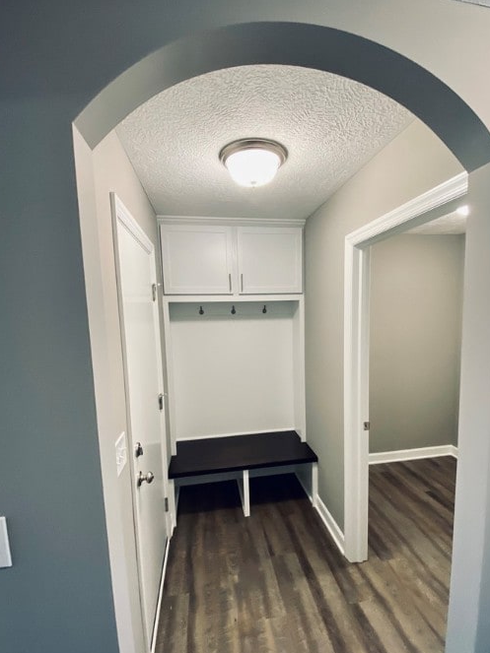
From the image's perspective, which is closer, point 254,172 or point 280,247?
point 254,172

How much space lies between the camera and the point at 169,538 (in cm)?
202

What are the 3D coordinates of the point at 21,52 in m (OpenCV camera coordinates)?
(-0.43, -0.53, 0.62)

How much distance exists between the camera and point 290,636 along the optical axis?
1.32m

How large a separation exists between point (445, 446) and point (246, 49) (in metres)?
3.80

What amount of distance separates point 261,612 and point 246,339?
192cm

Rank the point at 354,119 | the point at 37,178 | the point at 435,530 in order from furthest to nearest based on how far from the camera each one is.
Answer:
the point at 435,530, the point at 354,119, the point at 37,178

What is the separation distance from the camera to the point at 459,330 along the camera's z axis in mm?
2908

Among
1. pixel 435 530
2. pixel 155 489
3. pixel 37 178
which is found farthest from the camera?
pixel 435 530

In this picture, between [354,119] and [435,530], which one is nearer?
[354,119]

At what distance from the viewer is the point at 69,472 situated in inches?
25.9

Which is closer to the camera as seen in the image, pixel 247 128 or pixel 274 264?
pixel 247 128

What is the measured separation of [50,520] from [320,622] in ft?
5.14

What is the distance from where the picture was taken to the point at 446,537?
191cm

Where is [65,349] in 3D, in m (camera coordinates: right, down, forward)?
(-0.39, 0.05, 0.65)

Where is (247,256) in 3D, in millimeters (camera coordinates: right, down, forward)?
(34, -566, 2424)

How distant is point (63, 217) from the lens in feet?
2.10

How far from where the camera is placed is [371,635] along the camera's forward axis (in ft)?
4.28

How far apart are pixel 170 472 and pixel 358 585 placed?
1.45m

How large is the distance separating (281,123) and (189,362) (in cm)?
199

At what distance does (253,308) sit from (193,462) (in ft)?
4.72

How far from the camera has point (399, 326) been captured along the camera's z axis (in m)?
2.92

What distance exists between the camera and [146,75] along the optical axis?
0.68 meters
